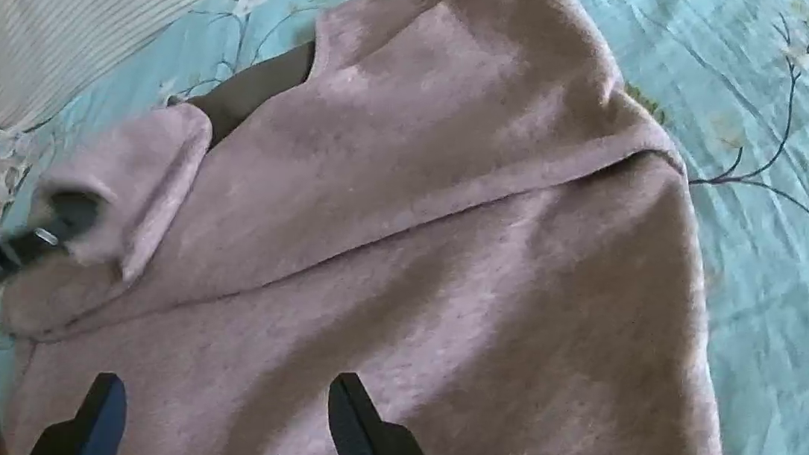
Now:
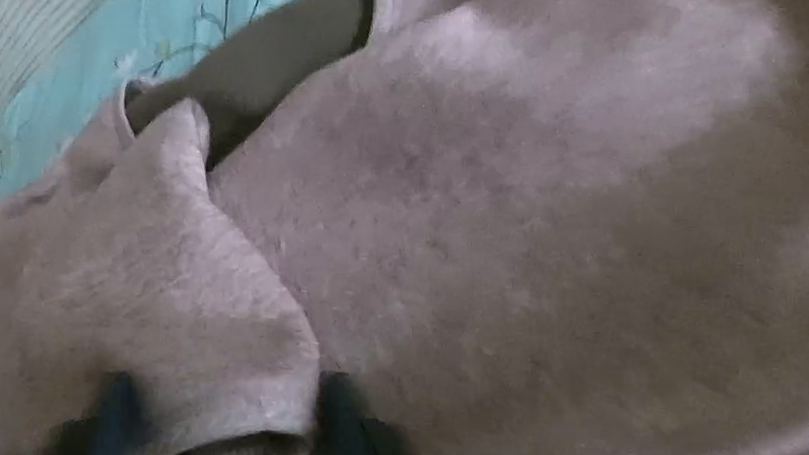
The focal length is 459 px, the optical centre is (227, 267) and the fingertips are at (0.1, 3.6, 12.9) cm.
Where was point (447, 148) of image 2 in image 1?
[328, 131]
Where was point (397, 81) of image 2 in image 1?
[309, 100]
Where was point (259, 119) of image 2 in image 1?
[242, 119]
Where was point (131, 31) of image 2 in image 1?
[173, 64]
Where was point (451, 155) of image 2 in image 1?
[329, 135]
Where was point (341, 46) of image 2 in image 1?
[292, 84]
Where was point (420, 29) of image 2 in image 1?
[329, 75]
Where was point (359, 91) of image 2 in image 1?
[292, 104]
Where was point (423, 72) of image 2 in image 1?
[321, 96]
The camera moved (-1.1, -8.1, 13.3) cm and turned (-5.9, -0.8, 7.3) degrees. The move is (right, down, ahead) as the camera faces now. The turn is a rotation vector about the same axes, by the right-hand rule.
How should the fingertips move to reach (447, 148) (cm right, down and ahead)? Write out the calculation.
In image 1: (328, 131)
Lens distortion: too large to triangulate
Depth by eye ≈ 11.2 cm
Right of the camera ≈ 6.0 cm
Down from the camera ≈ -3.2 cm
From the fingertips = (right, down, depth) - fingertips = (6.0, -3.2, 11.2) - (0.1, 3.6, 12.9) = (5.9, -6.8, -1.7) cm
Is that point where the fingertips would close? no
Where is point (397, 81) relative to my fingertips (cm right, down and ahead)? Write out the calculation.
In image 1: (309, 100)
Lens distortion: too large to triangulate
Depth by eye ≈ 12.1 cm
Right of the camera ≈ 5.0 cm
Down from the camera ≈ -5.5 cm
From the fingertips = (right, down, depth) - fingertips = (5.0, -5.5, 12.1) - (0.1, 3.6, 12.9) = (4.9, -9.1, -0.8) cm
Is that point where the fingertips would close? no
